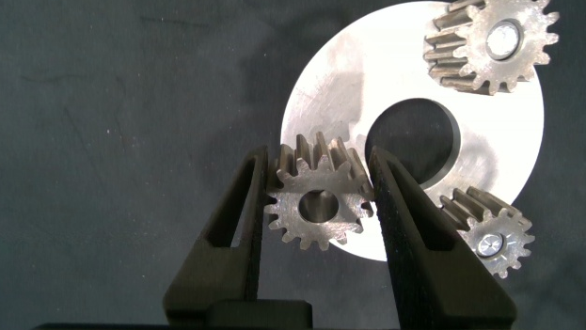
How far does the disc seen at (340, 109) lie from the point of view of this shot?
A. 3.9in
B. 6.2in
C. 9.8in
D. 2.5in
B
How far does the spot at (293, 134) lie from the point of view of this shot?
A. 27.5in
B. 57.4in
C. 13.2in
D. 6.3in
D
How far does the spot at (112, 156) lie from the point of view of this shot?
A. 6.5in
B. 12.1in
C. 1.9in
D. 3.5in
A
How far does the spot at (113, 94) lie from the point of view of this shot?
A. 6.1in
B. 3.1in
A
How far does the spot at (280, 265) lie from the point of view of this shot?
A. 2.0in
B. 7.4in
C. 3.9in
B
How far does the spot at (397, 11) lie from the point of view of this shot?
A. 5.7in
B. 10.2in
A
